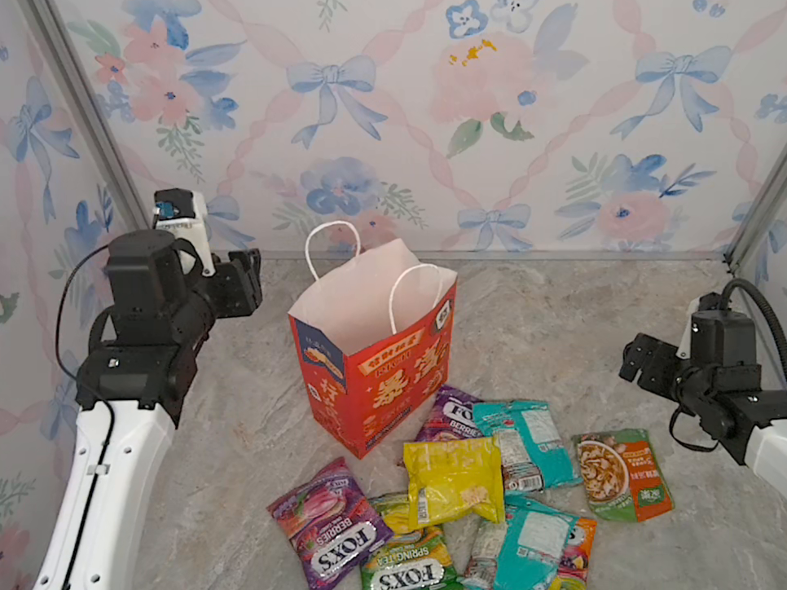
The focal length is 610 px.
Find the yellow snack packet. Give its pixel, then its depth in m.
(447, 479), 0.876 m
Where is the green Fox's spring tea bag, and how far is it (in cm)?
(411, 568), 82.3 cm
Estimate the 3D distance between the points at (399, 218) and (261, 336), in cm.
35.3
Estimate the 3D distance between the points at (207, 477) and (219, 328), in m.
0.294
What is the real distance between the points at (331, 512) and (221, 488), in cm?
19.0
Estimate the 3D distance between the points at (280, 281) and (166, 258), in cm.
65.2
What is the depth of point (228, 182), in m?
1.139
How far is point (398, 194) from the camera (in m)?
1.160
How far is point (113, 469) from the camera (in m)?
0.456
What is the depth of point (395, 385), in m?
0.863
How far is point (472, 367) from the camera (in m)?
1.065
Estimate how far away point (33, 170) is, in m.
0.882
